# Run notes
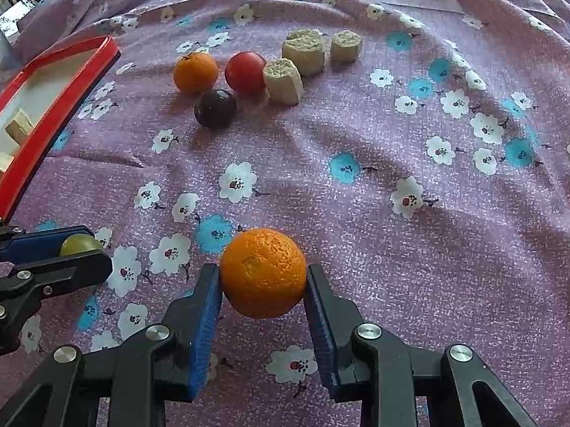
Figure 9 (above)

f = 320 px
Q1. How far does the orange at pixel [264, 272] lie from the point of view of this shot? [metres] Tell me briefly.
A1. The orange at pixel [264, 272] sits about 0.107 m away.

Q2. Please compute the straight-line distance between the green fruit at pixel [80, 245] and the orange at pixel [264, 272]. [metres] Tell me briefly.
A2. Straight line: 0.108 m.

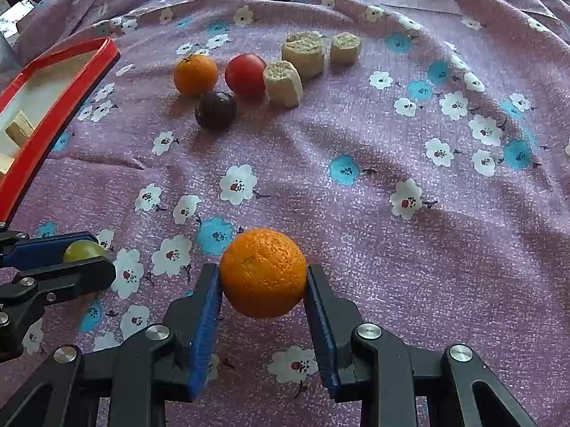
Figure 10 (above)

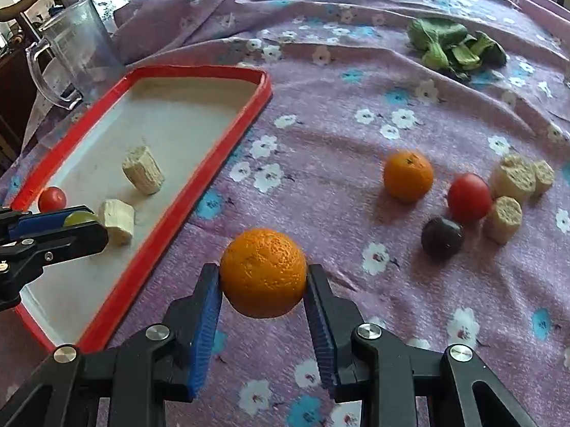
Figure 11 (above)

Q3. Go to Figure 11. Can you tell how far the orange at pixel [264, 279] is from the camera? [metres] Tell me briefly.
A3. It's about 0.107 m away.

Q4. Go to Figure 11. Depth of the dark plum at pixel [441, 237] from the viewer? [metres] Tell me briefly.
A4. Depth: 0.164 m.

